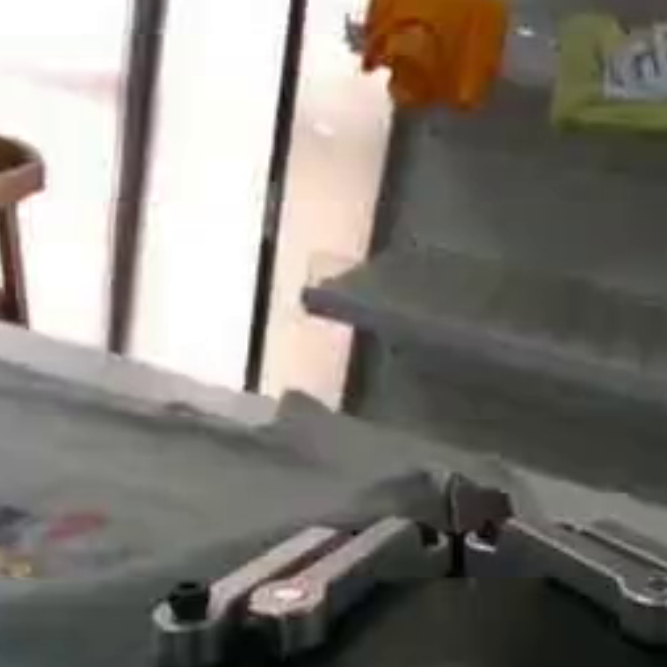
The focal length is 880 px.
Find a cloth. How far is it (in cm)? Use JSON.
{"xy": [436, 22], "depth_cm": 110.1}
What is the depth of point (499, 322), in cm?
122.8
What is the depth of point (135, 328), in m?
2.06
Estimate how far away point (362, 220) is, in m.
1.80
